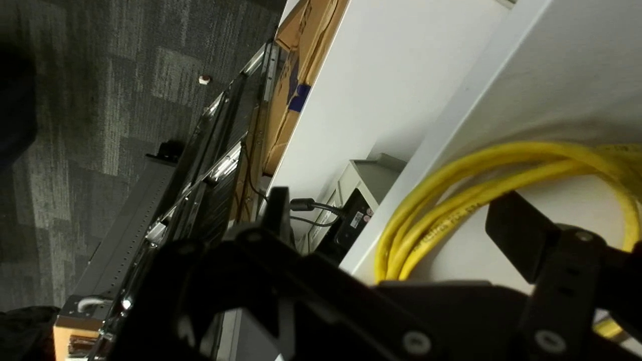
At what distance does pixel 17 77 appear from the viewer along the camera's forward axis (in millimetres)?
1426

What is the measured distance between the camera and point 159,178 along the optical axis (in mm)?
1542

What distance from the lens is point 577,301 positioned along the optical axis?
8.0 cm

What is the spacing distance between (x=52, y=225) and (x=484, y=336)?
241.0cm

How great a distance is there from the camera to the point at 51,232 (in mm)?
2002

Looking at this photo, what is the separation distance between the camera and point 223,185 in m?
0.727

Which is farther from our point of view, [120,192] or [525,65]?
[120,192]

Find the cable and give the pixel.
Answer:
(502, 159)

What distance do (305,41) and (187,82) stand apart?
1.055 meters

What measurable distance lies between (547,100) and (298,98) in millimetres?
471

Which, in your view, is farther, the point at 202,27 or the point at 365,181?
the point at 202,27

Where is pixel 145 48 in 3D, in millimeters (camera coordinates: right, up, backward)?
(-690, 522, -1439)

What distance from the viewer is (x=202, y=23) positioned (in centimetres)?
138.9

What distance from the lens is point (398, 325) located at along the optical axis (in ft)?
0.231

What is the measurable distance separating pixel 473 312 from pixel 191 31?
154.7 cm

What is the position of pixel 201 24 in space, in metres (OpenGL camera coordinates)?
(-0.457, 0.596, -1.391)

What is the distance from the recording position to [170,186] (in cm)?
106.8

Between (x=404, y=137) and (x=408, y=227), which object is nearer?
(x=408, y=227)
